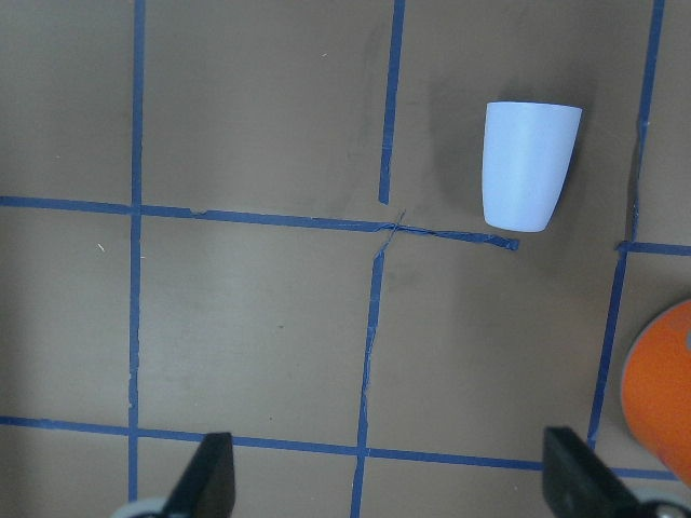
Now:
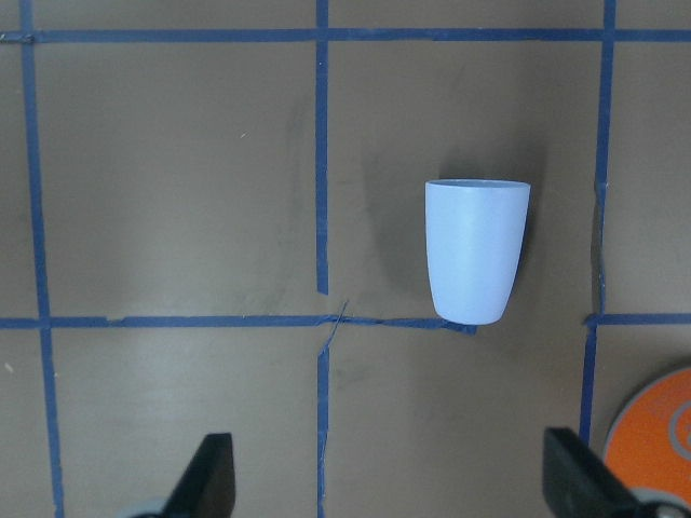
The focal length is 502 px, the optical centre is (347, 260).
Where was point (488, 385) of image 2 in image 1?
[523, 298]
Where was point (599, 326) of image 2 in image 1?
[629, 253]
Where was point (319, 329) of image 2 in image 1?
[377, 235]
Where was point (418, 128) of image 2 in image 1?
[482, 59]
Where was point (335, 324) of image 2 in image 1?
[391, 231]
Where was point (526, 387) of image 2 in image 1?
[557, 303]
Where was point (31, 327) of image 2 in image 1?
[124, 213]
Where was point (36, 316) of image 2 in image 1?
[129, 203]
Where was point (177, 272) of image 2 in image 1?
[256, 173]
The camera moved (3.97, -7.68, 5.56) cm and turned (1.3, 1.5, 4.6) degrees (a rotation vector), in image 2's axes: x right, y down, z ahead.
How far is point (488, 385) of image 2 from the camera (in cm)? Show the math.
In image 1: (523, 298)
Lens distortion: small
With the camera's turn undone = (523, 298) rotated by (-1.3, -1.5, -4.6) degrees = (512, 295)
Shift in y = 295 - 385 = -90 px
Pixels from centre = 295 - 260 = 35 px
Depth = (focal length · move down - pixels from centre · move ahead) / shift = (502 · (-7.68) - 35 · 5.56) / (-90) = (-3855.36 - 194.6) / (-90) = -4049.96 / (-90) = 45.0 cm
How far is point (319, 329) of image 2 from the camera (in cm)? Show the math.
In image 1: (377, 235)
Lens distortion: small
With the camera's turn undone = (377, 235) rotated by (-1.3, -1.5, -4.6) degrees = (362, 245)
Shift in y = 245 - 329 = -84 px
Pixels from centre = 245 - 260 = -15 px
Depth = (focal length · move down - pixels from centre · move ahead) / shift = (502 · (-7.68) - (-15) · 5.56) / (-84) = (-3855.36 - (-83.4)) / (-84) = -3771.96 / (-84) = 44.9 cm
